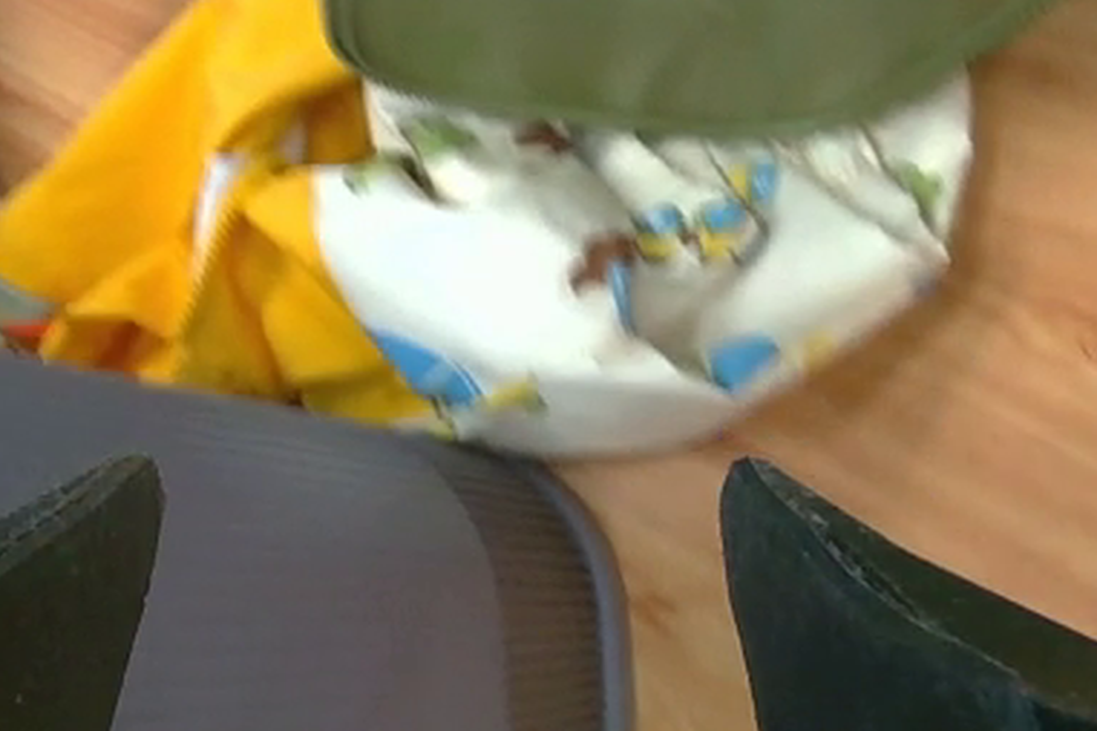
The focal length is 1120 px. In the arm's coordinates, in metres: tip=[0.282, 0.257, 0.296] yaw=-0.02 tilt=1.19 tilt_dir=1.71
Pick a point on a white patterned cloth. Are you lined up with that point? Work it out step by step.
White patterned cloth: at (666, 292)
Going straight down, the gripper lands at: (745, 608)
Gap right in the picture ≈ -0.011 m
Gap up in the picture ≈ 0.101 m
Picture right, in the arm's axes = (cos(yaw), sin(yaw)) = (cos(-0.02), sin(-0.02)) = (1.000, -0.020)
Picture up, in the arm's axes = (-sin(yaw), cos(yaw)) = (0.020, 1.000)
Move = gap right * picture right + gap up * picture up = -0.011 * (1.000, -0.020) + 0.101 * (0.020, 1.000) = (-0.009, 0.101) m
New position = tip + move = (0.282, 0.257) + (-0.009, 0.101) = (0.273, 0.358) m
Distance to move = sqrt((-0.009)^2 + 0.101^2) = 0.101 m
Lined up (within 0.02 m)? 0.101 >= 0.02, so no
